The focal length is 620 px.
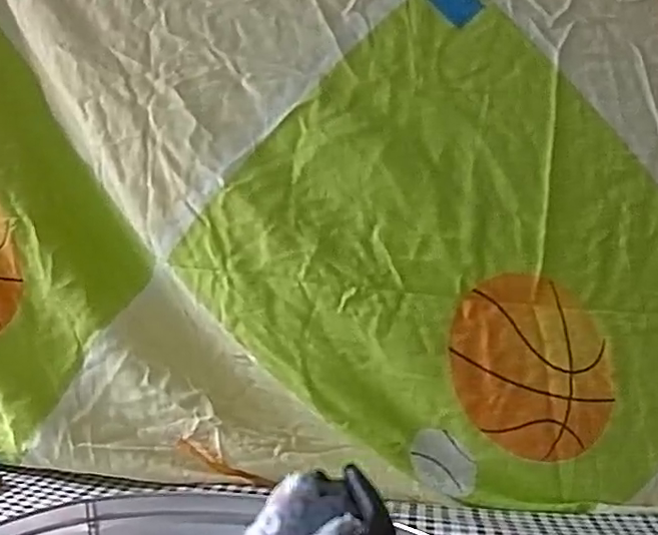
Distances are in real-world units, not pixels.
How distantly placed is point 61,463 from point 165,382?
12.3cm

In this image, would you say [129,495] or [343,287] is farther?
[343,287]

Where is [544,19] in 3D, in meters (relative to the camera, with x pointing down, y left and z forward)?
(-0.225, -0.182, 0.485)

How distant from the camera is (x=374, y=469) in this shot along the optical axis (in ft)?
1.683

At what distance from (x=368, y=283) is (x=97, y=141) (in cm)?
26.3

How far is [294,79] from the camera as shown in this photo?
0.489 m

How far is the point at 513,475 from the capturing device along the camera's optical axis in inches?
19.62

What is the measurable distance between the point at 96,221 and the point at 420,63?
303 millimetres

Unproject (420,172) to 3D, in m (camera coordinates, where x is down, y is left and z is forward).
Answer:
(-0.077, -0.071, 0.483)

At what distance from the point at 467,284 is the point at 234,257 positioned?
18.8cm

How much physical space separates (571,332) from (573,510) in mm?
169

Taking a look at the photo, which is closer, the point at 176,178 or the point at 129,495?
the point at 129,495

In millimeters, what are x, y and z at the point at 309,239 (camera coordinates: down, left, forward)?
(-22, 15, 487)

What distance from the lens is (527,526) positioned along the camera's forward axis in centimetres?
46.7

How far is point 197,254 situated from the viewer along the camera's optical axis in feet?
1.646

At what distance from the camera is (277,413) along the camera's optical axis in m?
0.513

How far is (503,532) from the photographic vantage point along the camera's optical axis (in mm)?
448

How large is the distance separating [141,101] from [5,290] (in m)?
0.205

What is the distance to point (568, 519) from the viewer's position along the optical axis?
48.5 centimetres

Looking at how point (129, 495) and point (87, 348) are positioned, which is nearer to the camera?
point (129, 495)

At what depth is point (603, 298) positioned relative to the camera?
48.0 centimetres
